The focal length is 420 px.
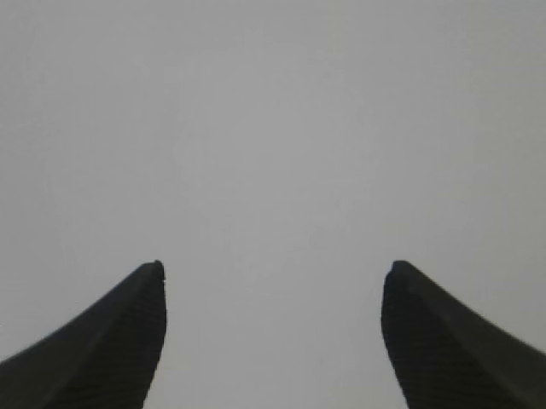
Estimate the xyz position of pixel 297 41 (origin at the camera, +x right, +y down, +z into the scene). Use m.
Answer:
(0.024, -0.158, 0.450)

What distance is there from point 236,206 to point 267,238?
1.94 inches

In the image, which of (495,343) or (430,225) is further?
(430,225)

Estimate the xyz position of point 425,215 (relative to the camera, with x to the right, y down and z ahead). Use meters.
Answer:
(0.159, 0.028, 0.445)

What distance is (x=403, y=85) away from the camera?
0.442 meters

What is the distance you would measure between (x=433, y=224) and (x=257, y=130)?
0.702 feet

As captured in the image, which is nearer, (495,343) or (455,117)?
(495,343)

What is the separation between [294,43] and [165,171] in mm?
202

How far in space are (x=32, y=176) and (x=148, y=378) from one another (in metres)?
0.464

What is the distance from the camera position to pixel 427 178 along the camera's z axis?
0.446 meters

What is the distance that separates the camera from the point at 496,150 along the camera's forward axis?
0.436 metres

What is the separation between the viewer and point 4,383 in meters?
0.065

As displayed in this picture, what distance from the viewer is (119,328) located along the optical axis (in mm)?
86

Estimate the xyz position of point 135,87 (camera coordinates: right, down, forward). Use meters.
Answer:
(-0.155, -0.113, 0.468)

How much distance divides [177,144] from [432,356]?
41.8 centimetres

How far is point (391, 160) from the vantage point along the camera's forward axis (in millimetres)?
449

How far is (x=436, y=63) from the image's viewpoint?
0.437 metres

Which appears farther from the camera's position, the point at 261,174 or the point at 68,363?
the point at 261,174

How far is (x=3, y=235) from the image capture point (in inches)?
19.68

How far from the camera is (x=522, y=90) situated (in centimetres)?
42.8

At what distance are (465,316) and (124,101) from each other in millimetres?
454
